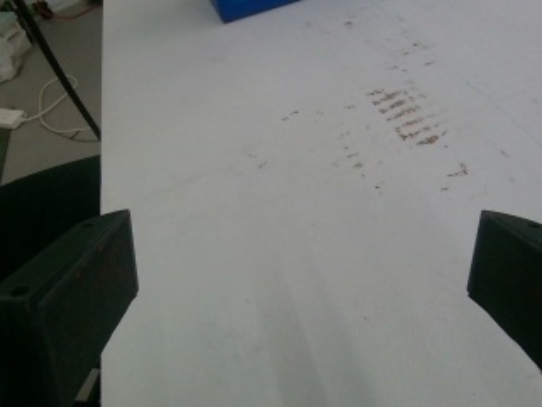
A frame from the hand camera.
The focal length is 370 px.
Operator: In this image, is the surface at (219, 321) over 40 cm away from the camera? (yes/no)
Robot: no
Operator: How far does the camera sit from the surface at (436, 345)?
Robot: 18.1 cm
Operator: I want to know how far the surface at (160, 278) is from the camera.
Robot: 22.6 cm
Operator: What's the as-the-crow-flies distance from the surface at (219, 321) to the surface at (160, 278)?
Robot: 4.9 cm
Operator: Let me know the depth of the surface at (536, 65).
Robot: 29.6 cm
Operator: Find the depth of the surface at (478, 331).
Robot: 18.2 cm
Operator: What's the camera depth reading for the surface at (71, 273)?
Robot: 6.7 cm
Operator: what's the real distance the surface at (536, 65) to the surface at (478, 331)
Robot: 23.6 cm
